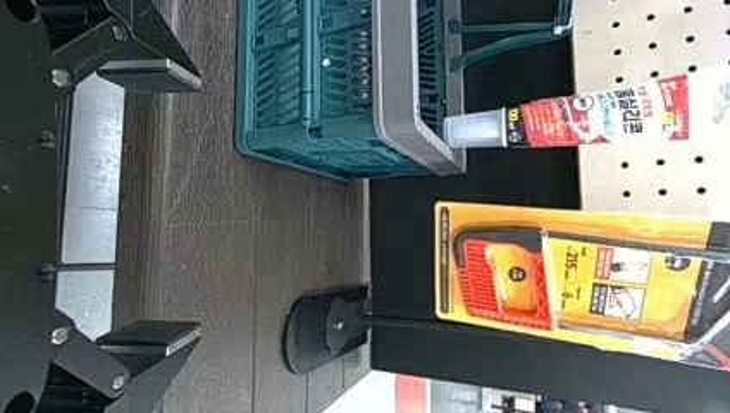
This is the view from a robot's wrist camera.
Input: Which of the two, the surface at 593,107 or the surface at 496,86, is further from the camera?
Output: surface at 496,86
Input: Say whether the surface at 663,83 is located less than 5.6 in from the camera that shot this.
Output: No.
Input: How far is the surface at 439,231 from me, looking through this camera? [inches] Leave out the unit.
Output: 13.3
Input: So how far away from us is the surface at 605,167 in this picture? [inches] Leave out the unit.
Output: 14.9
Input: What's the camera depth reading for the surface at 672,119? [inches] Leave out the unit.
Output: 11.0
